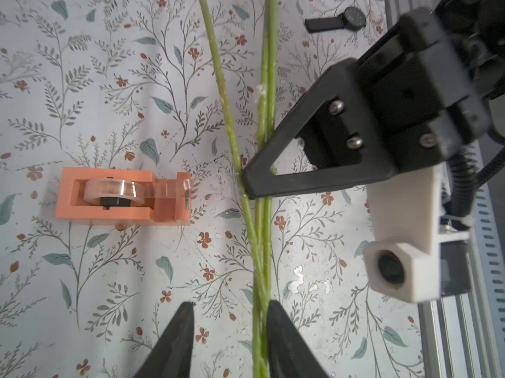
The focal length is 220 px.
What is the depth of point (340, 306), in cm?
25.2
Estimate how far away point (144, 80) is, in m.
0.28
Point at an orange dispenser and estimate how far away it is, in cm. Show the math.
Location: (102, 196)
Edges: (122, 223), (124, 170)
Apparent size = √((124 - 122)² + (223 - 170)²) = 53 px
Real size ≈ 4.5 cm
Depth = focal length · real size / apparent size = 220 · 4.5 / 53 = 18.7 cm
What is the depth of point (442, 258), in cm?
12.3
